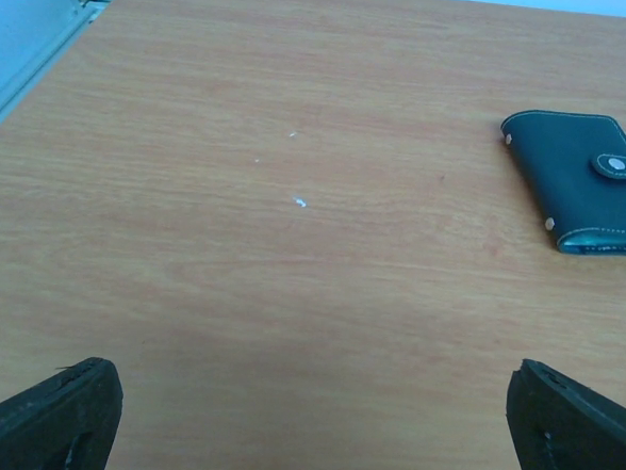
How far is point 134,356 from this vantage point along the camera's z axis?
0.594 feet

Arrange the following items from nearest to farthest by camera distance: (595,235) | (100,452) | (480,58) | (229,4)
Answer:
1. (100,452)
2. (595,235)
3. (480,58)
4. (229,4)

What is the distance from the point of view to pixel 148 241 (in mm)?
219

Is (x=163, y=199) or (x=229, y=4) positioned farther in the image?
(x=229, y=4)

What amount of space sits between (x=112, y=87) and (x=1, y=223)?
132 millimetres

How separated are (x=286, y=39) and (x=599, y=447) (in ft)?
1.200

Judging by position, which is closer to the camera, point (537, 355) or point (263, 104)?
point (537, 355)

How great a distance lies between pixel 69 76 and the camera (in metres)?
0.310

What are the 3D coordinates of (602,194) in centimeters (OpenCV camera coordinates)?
(16.4, -2.3, 23.5)

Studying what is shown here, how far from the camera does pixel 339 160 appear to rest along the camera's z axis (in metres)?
0.268

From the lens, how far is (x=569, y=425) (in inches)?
2.84

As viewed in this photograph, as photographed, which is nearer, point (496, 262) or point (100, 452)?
point (100, 452)

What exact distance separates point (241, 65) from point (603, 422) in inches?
12.97

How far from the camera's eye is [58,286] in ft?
0.656

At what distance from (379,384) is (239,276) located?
0.277 feet

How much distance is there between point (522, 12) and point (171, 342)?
1.505 ft

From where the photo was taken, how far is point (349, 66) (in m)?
0.340

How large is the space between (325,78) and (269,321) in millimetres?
211

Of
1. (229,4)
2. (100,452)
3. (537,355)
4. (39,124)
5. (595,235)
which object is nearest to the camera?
(100,452)

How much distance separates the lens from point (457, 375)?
0.604 feet

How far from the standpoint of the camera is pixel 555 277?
0.723ft

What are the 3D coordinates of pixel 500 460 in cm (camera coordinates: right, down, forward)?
(7.5, 9.0, 16.3)

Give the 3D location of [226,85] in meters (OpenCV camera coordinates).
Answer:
(-0.065, -0.112, 0.312)
